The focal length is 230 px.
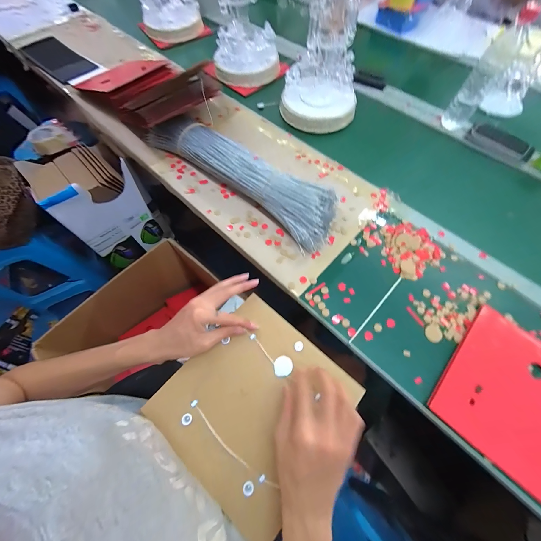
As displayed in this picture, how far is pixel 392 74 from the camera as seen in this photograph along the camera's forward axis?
1014mm

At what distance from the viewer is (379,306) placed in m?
0.431

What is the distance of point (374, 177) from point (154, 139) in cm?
73.2

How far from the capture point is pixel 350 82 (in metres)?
0.645

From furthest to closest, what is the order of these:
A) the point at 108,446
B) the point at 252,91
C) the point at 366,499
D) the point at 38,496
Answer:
the point at 366,499
the point at 252,91
the point at 108,446
the point at 38,496

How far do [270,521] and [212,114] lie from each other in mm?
839

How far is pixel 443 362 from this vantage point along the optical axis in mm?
391

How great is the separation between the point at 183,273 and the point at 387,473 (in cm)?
103.7

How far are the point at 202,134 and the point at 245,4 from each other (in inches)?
16.80

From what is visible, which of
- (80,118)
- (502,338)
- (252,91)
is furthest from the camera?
(80,118)

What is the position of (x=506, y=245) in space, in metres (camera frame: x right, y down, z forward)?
(0.722, -0.078, 0.710)

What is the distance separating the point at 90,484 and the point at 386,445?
0.974 m

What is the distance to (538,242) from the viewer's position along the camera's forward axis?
0.647 m

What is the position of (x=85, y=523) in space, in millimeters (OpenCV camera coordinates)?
(-113, 154, 141)

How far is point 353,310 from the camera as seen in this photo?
1.404 feet

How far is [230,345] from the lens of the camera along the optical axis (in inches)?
13.68

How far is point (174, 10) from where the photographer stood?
2.731ft

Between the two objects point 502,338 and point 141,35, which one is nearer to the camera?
point 502,338

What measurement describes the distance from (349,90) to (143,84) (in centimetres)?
56.2

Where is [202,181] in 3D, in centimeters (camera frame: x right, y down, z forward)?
(-16.5, -21.7, 56.1)

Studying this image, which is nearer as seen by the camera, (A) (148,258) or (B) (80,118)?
(A) (148,258)

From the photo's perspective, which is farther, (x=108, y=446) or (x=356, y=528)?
(x=356, y=528)

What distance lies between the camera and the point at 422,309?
429 mm
